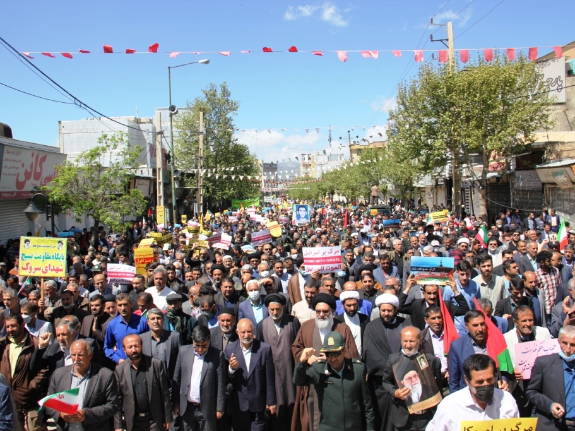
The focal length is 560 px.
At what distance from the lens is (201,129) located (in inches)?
1373

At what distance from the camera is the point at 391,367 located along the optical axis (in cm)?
468

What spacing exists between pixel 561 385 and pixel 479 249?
22.5 ft

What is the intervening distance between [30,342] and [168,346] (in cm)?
139

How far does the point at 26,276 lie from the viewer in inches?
415

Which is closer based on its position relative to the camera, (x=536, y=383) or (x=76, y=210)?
(x=536, y=383)

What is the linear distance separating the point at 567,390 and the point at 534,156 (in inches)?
847

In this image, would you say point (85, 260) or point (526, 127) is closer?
point (85, 260)

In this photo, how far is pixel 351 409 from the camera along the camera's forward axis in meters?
4.71

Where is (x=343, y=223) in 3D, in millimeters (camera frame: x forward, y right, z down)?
(23217, 2312, 316)

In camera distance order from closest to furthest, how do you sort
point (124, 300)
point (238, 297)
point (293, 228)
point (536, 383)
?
1. point (536, 383)
2. point (124, 300)
3. point (238, 297)
4. point (293, 228)

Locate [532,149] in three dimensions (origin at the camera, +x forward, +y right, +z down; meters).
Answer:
(23.29, 10.23, -2.74)

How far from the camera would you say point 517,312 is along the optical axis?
5214 millimetres

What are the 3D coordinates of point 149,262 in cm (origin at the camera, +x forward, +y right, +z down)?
(1127, -278, 94)

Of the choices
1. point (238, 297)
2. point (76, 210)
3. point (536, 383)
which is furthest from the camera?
point (76, 210)

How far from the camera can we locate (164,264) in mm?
10111

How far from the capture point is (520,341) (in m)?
5.24

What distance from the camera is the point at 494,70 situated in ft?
71.7

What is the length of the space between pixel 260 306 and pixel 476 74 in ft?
58.7

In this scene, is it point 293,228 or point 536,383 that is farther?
point 293,228

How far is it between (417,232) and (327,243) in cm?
265

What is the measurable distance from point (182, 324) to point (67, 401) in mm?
1875

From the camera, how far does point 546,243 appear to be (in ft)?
37.5
